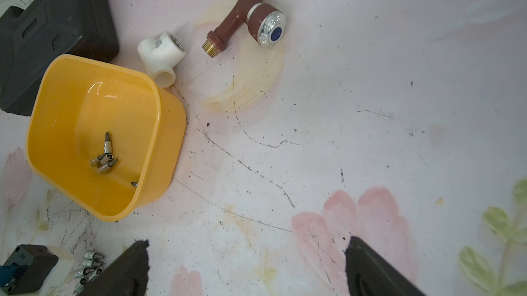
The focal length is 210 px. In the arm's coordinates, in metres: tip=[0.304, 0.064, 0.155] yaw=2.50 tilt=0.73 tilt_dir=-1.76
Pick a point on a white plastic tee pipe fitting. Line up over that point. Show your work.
White plastic tee pipe fitting: pixel (163, 52)
Where the gripper would land: (294, 204)
Offset right in the image ≈ -0.157 m
Offset up in the image ≈ 0.174 m
Image right, in the arm's axes = (cos(yaw), sin(yaw)) = (cos(2.50), sin(2.50)) = (-0.801, 0.598)
Image up, in the arm's axes = (-sin(yaw), cos(yaw)) = (-0.598, -0.801)
Move = offset right × image right + offset up × image up = -0.157 × (-0.801, 0.598) + 0.174 × (-0.598, -0.801) = (0.022, -0.233) m
New position = tip + move = (0.304, 0.064) + (0.022, -0.233) = (0.326, -0.169) m
Length of the move = √(0.022² + (-0.233)²) = 0.234 m
Lined up already (within 0.02 m)? 0.234 ≥ 0.02, so no
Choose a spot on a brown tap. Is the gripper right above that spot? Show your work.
Brown tap: pixel (263, 17)
Where the gripper would land: (294, 204)
Offset right in the image ≈ -0.020 m
Offset up in the image ≈ 0.182 m
Image right, in the arm's axes = (cos(yaw), sin(yaw)) = (cos(2.50), sin(2.50)) = (-0.801, 0.598)
Image up, in the arm's axes = (-sin(yaw), cos(yaw)) = (-0.598, -0.801)
Move = offset right × image right + offset up × image up = -0.020 × (-0.801, 0.598) + 0.182 × (-0.598, -0.801) = (-0.093, -0.158) m
New position = tip + move = (0.304, 0.064) + (-0.093, -0.158) = (0.211, -0.094) m
Length of the move = √((-0.093)² + (-0.158)²) = 0.183 m
Lined up (within 0.02 m)? 0.183 ≥ 0.02, so no
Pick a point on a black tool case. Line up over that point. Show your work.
Black tool case: pixel (64, 23)
Where the gripper would land: (294, 204)
Offset right in the image ≈ -0.319 m
Offset up in the image ≈ 0.232 m
Image right, in the arm's axes = (cos(yaw), sin(yaw)) = (cos(2.50), sin(2.50)) = (-0.801, 0.598)
Image up, in the arm's axes = (-sin(yaw), cos(yaw)) = (-0.598, -0.801)
Move = offset right × image right + offset up × image up = -0.319 × (-0.801, 0.598) + 0.232 × (-0.598, -0.801) = (0.117, -0.377) m
New position = tip + move = (0.304, 0.064) + (0.117, -0.377) = (0.421, -0.313) m
Length of the move = √(0.117² + (-0.377)²) = 0.395 m
Lined up already (within 0.02 m)? 0.395 ≥ 0.02, so no
